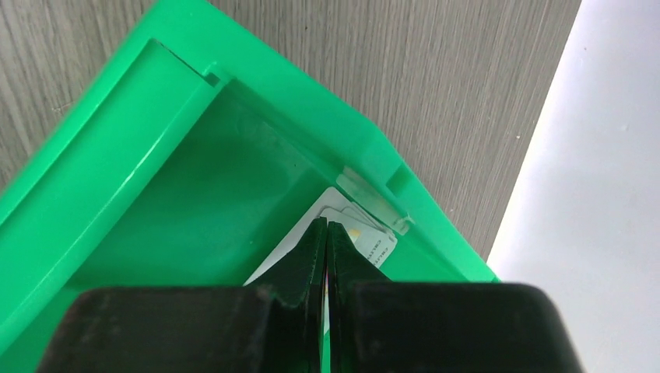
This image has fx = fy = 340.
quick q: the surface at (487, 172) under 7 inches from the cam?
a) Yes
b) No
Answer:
b)
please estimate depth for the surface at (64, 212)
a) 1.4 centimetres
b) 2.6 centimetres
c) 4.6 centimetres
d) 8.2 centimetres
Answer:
d)
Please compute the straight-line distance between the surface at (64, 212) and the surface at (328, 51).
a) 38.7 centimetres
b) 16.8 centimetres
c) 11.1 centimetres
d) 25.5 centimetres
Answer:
c)
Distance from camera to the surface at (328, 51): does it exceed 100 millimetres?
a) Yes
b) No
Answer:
a)
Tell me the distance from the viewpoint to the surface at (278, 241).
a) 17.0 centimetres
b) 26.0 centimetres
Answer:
a)
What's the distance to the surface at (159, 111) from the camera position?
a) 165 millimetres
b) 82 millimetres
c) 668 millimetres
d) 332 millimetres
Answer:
b)
